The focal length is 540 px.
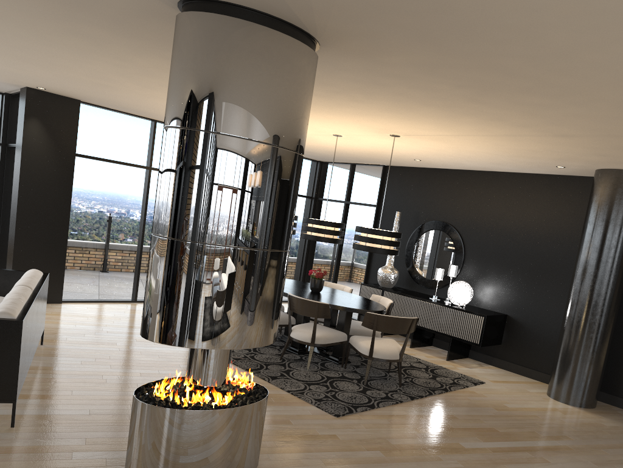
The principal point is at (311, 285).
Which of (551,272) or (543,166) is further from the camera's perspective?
(551,272)

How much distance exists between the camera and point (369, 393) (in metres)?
5.51

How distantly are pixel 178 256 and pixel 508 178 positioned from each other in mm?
5971

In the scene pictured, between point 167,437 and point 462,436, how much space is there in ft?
9.15

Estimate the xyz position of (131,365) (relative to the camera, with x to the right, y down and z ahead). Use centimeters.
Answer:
(-178, 79, 531)

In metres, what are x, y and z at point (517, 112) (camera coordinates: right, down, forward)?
(1.58, -1.33, 4.13)

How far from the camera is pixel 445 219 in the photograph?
8287 millimetres

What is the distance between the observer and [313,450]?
4026 millimetres

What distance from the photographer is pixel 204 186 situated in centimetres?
289

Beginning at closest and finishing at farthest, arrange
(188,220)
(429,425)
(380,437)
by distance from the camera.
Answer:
(188,220) → (380,437) → (429,425)

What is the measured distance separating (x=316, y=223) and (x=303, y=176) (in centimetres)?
373

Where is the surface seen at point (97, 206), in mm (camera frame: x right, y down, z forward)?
(-3028, -1118, 7584)

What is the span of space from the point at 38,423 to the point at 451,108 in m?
3.91

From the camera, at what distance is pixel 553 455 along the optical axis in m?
4.66

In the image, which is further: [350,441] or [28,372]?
[28,372]

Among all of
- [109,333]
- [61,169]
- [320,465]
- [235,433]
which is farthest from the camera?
[61,169]

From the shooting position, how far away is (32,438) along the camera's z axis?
355cm

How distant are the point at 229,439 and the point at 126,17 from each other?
264cm

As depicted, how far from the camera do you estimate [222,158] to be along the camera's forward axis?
114 inches

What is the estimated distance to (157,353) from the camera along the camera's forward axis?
5816mm

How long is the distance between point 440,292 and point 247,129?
235 inches

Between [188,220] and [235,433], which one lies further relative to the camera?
[235,433]

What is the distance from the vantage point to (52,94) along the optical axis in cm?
681
